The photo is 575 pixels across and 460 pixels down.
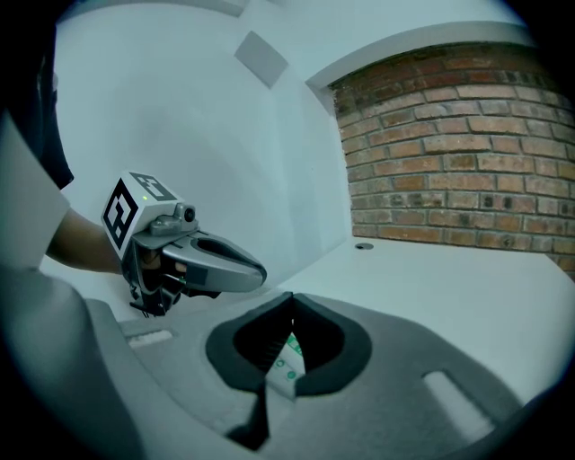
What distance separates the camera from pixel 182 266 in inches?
4.12

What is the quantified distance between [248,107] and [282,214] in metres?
0.45

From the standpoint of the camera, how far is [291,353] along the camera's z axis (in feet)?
0.52

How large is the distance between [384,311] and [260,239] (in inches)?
16.63

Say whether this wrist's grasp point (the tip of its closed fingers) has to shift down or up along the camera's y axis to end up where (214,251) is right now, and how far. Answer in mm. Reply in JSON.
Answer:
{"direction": "up", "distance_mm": 23}

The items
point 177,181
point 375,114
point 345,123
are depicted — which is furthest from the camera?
point 345,123

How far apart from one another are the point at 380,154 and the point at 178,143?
0.68 m

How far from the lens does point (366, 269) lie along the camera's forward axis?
1.083 ft

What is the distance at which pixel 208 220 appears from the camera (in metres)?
0.38

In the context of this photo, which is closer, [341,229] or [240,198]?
[240,198]

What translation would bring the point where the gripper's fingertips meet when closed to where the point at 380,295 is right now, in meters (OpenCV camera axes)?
(0.191, 0.083, 0.123)

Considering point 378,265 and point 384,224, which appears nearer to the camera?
point 378,265

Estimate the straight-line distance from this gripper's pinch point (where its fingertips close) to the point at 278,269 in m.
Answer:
0.46

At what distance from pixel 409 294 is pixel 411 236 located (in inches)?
11.86

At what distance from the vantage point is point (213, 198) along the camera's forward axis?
1.265 ft

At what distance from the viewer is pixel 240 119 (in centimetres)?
40.4

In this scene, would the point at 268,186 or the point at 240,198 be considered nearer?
the point at 240,198

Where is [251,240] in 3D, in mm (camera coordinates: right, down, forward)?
(-136, 43, 472)

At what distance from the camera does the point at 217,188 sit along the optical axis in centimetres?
39.1

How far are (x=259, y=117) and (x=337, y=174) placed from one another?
388 millimetres

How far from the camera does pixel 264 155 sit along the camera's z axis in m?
0.48

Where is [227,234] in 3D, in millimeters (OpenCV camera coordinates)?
(-200, 22, 419)

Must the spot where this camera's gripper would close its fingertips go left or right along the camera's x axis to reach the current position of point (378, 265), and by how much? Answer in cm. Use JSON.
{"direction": "right", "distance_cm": 25.3}

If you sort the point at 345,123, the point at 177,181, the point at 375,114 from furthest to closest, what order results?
the point at 345,123
the point at 375,114
the point at 177,181

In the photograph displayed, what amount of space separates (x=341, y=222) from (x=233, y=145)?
0.50 m

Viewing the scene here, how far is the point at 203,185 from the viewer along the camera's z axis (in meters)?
0.36

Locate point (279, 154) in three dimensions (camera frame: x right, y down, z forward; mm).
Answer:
(-39, -302, 514)
